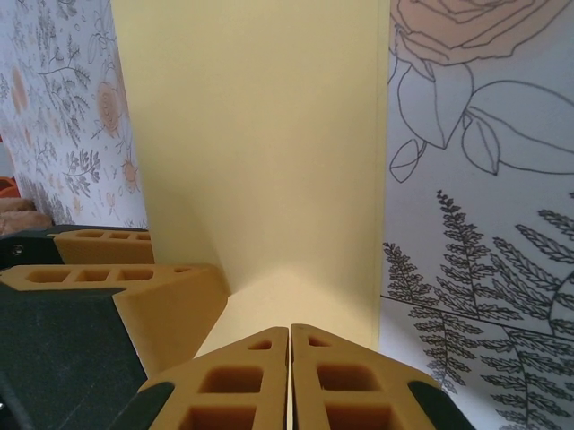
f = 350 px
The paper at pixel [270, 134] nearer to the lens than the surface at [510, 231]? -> no
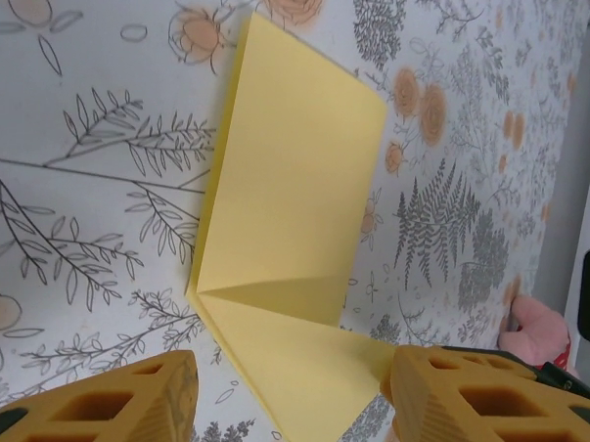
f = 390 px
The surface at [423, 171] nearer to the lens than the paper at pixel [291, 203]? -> no
